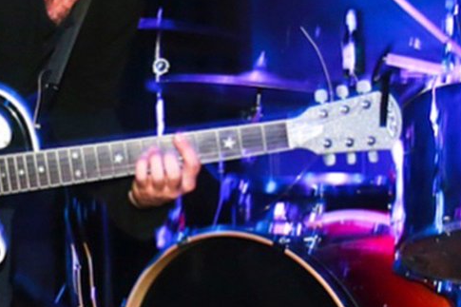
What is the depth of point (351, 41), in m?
4.906
